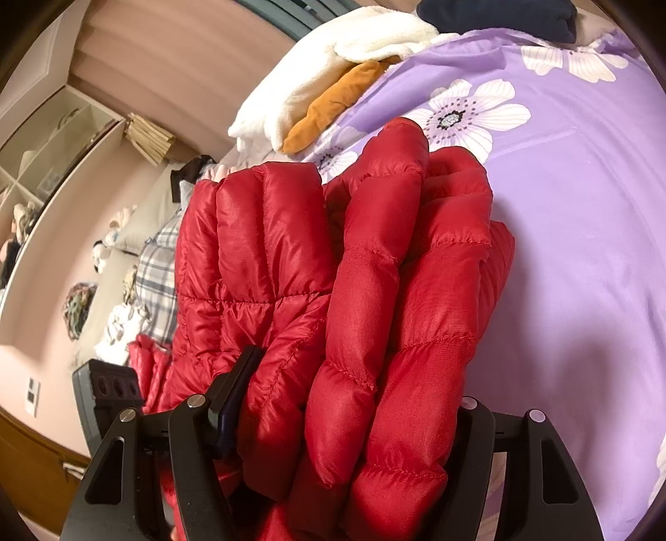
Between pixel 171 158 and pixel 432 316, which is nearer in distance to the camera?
pixel 432 316

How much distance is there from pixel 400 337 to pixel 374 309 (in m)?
0.013

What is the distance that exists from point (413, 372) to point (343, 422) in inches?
0.98

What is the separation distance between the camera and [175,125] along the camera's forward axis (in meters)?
1.164

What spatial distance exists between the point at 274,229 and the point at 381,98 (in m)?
0.375

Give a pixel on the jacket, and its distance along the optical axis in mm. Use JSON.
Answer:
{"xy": [354, 291], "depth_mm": 77}

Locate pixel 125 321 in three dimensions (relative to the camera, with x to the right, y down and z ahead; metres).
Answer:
(-0.845, 0.140, 0.786)

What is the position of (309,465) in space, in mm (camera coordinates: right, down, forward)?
(-8, 59, 71)

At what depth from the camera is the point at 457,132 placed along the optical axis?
0.745 ft

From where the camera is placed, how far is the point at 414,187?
8.7cm

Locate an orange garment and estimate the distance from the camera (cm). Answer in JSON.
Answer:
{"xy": [333, 104], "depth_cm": 37.6}

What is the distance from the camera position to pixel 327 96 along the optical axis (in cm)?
36.9

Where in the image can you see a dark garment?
(499, 16)

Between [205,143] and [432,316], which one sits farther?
[205,143]

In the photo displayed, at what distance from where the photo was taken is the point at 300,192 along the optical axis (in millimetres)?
109

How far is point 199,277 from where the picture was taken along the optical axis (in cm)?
12.3

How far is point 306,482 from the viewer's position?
68 millimetres

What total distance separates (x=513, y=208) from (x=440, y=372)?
0.154m

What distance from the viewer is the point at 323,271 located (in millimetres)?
102

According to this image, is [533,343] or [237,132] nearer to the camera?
[533,343]
